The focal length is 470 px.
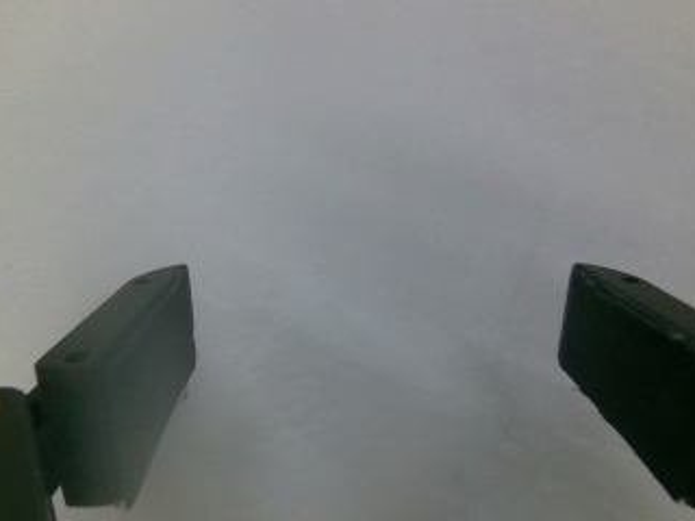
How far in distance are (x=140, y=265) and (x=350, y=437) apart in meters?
0.078

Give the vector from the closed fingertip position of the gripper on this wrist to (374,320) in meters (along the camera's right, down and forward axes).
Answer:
(0.002, 0.010, 0.020)

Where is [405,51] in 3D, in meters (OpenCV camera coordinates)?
(0.023, -0.082, 0.186)

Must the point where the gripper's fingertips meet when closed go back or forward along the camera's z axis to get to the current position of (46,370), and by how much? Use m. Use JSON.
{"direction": "back", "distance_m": 0.055}

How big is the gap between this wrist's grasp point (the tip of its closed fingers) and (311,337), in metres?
0.027

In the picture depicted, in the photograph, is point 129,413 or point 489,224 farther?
point 489,224

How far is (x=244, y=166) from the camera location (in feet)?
0.511

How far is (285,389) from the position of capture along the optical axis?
0.122 metres

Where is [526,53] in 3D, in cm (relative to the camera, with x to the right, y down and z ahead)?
(7.1, -8.2, 18.7)

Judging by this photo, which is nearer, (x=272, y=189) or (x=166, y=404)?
(x=166, y=404)

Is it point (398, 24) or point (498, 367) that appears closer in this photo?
point (498, 367)

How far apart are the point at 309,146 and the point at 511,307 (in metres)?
0.083

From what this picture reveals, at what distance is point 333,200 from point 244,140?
0.040 m

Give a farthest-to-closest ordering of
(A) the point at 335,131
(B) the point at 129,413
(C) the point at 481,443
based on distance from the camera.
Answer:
(A) the point at 335,131 → (C) the point at 481,443 → (B) the point at 129,413

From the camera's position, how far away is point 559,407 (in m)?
0.122

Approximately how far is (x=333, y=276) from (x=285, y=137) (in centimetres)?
5.6

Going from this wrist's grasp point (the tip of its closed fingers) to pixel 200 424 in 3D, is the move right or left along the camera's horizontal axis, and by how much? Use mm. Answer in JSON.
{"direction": "left", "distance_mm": 42}

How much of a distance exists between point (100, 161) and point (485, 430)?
144 millimetres

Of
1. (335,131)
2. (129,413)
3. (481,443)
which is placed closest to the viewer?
(129,413)

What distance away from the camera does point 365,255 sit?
14.2 centimetres

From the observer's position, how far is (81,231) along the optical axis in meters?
0.142

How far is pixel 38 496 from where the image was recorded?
4.4 cm

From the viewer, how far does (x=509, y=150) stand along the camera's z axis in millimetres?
164

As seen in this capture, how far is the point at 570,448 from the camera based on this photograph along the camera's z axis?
118mm

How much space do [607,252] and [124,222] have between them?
0.148 metres

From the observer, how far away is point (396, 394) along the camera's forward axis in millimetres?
123

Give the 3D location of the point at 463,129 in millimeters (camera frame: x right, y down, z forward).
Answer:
(41, -46, 168)
